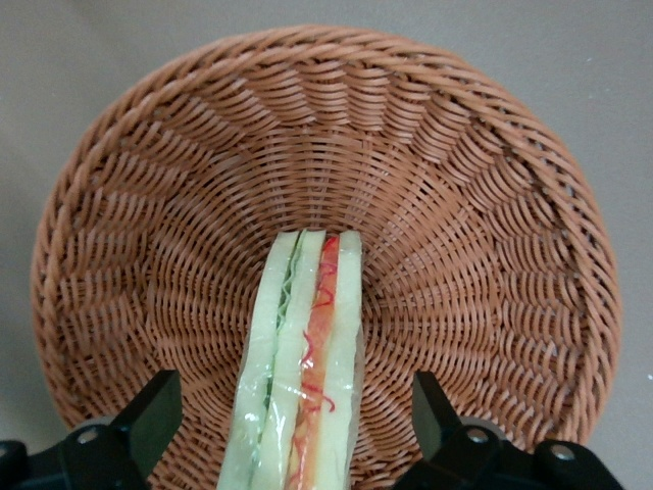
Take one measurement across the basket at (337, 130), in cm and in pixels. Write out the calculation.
Real span ≈ 27.9 cm
Edge pixels: (34, 258), (612, 258)
Span in pixels = 612 - 34 = 578 px
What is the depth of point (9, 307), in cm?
26.6
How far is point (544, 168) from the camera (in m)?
0.170
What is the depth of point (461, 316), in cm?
23.3
